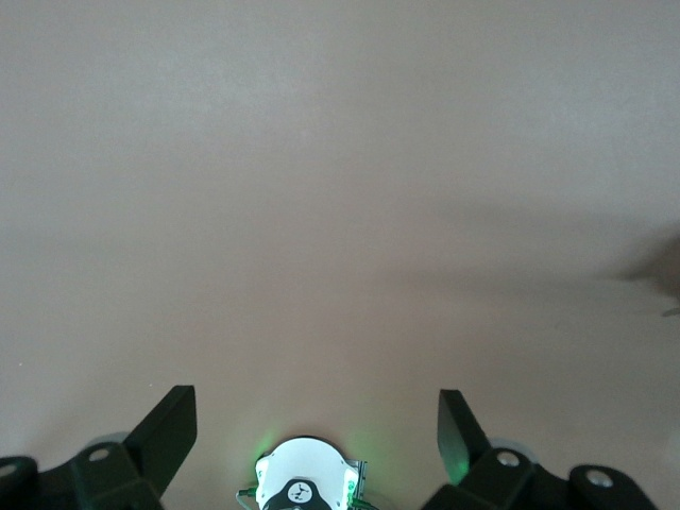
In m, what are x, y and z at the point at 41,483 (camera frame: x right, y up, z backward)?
(-0.076, -0.057, -0.103)

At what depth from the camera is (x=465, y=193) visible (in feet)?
1.905

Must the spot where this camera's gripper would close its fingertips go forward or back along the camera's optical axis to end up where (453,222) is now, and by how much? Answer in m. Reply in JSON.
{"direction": "forward", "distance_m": 0.429}

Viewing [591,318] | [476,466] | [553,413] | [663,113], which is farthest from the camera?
[553,413]

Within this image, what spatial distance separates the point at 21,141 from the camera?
1.985ft

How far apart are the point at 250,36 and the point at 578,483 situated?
59.5 cm

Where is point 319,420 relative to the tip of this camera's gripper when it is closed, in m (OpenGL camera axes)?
(-0.030, -0.212, -0.537)

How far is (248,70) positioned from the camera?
555 millimetres

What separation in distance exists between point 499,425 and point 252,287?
465 mm

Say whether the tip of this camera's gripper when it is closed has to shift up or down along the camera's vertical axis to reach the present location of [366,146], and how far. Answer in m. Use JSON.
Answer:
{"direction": "up", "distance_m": 0.220}

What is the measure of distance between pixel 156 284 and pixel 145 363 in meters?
0.150

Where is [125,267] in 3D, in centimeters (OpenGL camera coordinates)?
(-34.4, -1.2, -64.9)

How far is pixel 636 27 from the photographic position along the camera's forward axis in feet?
1.673

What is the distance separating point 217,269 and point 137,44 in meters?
0.331

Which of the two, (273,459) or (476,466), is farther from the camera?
(273,459)

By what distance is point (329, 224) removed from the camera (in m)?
0.606

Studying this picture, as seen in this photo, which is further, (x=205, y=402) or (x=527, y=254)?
(x=205, y=402)

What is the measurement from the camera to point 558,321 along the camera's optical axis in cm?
62.3

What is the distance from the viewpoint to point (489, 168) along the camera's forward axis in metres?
0.569

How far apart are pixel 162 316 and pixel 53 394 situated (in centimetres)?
27.3

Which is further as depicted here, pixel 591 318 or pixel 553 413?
pixel 553 413

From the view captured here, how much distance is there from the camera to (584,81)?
0.531 m

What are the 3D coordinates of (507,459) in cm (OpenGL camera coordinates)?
(4.2, -5.2, -10.5)

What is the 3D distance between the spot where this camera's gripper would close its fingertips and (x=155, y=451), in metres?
0.063

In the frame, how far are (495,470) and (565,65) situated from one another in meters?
0.579

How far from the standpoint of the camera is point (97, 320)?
0.679 metres

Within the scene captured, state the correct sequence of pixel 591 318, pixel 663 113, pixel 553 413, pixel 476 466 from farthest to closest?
pixel 553 413 → pixel 591 318 → pixel 663 113 → pixel 476 466
